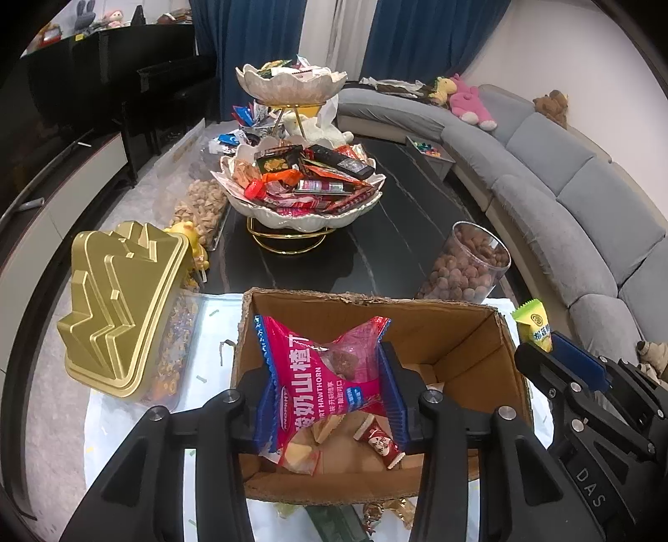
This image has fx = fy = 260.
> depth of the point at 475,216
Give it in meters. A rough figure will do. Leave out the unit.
1.30
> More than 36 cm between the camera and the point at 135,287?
no
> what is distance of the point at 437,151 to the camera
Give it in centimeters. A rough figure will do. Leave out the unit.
146
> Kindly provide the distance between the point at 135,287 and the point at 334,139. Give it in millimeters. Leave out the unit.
553
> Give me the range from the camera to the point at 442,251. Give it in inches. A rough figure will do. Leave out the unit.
13
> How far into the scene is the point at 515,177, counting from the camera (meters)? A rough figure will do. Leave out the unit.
0.91
